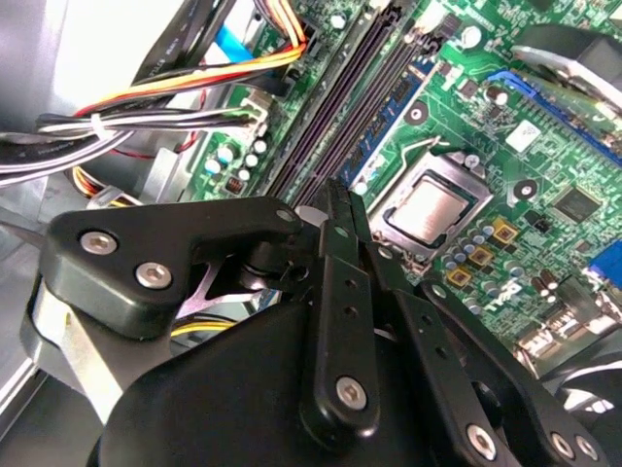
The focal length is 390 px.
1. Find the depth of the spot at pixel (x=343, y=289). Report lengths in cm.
9.1 cm.
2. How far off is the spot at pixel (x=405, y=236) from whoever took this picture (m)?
0.217 m.
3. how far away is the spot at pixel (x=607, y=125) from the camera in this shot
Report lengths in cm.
12.3 cm.
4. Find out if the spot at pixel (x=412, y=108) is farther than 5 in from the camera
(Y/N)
Y.
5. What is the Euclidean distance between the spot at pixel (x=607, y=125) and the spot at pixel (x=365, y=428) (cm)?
12.6 cm.
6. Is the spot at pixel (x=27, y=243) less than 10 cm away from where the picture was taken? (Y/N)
N.
